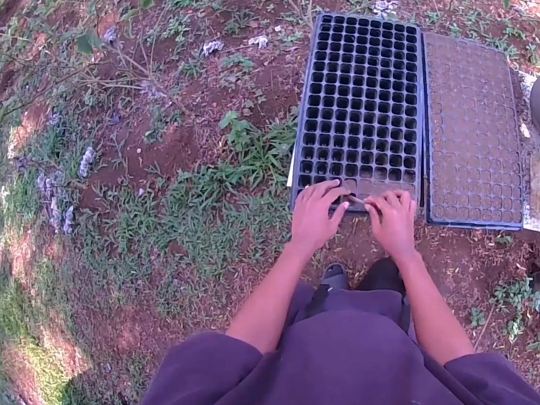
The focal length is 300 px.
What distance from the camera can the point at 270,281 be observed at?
44.1cm

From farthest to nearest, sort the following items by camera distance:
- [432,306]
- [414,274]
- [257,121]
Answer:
1. [257,121]
2. [414,274]
3. [432,306]

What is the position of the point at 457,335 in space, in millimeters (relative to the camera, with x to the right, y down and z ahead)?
(257, 189, 331)

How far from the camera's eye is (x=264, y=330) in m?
0.38

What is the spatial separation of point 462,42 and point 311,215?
2.132ft

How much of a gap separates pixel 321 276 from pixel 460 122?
3.087ft

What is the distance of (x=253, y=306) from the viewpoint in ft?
1.32

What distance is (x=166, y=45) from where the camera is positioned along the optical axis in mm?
1735

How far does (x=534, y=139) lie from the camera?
58.6 cm

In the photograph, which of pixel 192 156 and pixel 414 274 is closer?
pixel 414 274

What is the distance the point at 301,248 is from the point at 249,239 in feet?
3.19

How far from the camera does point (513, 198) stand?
1.783 feet

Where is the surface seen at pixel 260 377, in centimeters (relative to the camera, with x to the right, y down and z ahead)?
(-2.0, 17.6, 27.3)

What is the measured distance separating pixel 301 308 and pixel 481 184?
19.40 inches

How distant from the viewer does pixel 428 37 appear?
63.8 centimetres

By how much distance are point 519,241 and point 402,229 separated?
118.2 centimetres

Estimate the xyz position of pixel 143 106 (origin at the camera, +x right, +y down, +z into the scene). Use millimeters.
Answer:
(-872, -632, 1799)

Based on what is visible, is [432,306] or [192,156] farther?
[192,156]

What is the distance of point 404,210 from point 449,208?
0.17 meters

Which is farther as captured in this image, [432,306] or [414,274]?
[414,274]

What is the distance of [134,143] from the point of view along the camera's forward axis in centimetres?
163.5

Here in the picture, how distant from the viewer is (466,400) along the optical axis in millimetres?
194

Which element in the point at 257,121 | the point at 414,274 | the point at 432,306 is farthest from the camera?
the point at 257,121
